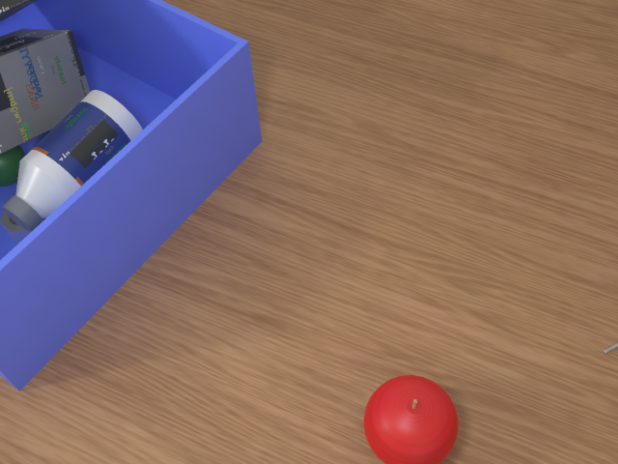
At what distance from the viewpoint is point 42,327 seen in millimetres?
543

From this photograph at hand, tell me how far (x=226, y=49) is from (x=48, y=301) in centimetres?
24.4

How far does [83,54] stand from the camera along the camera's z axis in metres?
0.762

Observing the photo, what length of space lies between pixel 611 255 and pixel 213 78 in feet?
1.155

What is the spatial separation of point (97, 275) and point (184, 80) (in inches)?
8.41

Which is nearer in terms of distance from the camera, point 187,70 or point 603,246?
point 603,246

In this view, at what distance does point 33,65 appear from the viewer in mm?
621

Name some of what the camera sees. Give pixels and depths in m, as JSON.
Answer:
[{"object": "bottle", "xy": [70, 157], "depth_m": 0.591}]

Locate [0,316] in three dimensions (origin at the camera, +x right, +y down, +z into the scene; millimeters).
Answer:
(-208, 57, 499)

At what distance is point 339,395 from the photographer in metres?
0.546

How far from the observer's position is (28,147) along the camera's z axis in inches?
27.28

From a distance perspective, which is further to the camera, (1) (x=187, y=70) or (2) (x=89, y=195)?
(1) (x=187, y=70)

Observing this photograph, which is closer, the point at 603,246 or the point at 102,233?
the point at 102,233

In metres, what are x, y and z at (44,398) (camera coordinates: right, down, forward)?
(-0.198, 0.125, 0.554)

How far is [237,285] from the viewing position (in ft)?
1.978

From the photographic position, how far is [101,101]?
613mm

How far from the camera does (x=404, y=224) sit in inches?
24.83

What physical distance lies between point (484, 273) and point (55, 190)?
35.1cm
